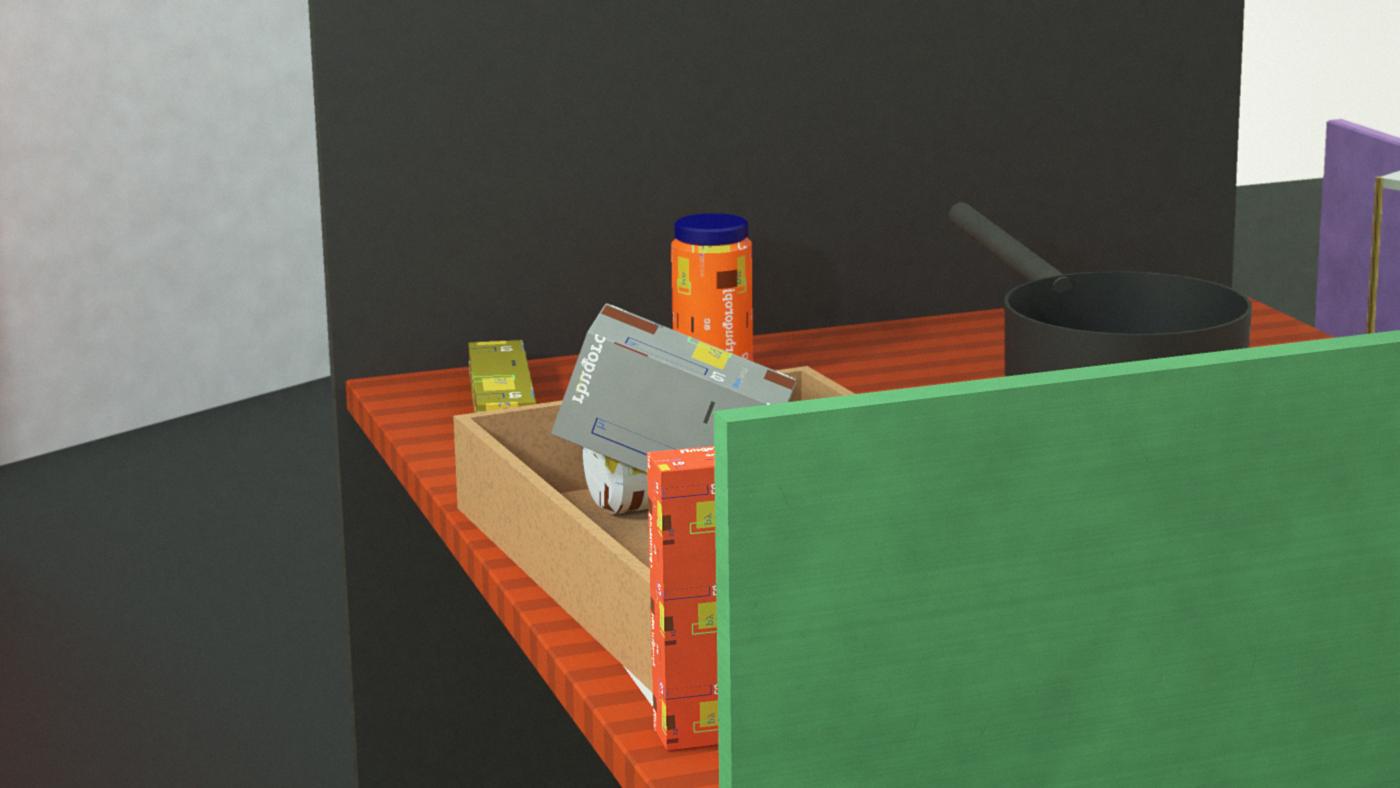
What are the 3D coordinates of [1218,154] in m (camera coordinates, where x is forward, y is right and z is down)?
(2.590, 0.513, -0.237)

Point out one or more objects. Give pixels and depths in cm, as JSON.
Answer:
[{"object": "box", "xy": [499, 375], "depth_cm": 224.0}]

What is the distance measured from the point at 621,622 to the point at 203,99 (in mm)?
3697

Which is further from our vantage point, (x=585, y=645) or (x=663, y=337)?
(x=663, y=337)

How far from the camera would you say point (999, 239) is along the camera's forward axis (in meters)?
2.29

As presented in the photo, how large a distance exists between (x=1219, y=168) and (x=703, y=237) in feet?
2.03

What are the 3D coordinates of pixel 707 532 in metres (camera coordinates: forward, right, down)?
(1.557, 0.004, 0.082)

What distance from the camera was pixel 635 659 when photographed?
5.570 ft

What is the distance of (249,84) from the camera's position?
5.29 meters

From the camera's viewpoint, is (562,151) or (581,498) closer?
(581,498)

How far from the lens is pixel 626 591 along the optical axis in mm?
1696

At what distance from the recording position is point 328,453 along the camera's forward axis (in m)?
5.08

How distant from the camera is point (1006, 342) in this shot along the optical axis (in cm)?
214.1

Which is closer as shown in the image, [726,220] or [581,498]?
[581,498]

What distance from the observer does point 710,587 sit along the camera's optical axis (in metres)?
1.57

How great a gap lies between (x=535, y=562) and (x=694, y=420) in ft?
0.51

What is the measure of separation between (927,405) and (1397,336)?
285 millimetres

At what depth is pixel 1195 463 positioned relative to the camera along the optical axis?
140.3 cm
